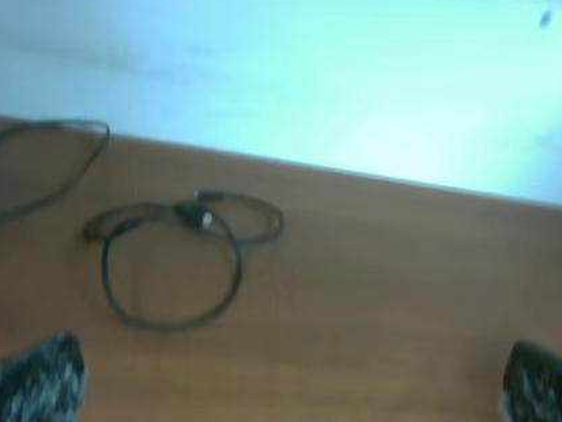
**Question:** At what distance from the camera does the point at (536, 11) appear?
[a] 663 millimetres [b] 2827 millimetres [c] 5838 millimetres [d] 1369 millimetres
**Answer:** a

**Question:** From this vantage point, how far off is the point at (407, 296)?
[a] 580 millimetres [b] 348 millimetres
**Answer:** a

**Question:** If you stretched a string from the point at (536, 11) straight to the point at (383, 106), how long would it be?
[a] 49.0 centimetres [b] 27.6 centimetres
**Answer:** b

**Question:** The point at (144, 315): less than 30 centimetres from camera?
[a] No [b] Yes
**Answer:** a

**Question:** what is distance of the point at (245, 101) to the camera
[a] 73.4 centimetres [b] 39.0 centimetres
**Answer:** a

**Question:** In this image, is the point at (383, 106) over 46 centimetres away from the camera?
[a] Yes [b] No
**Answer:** a

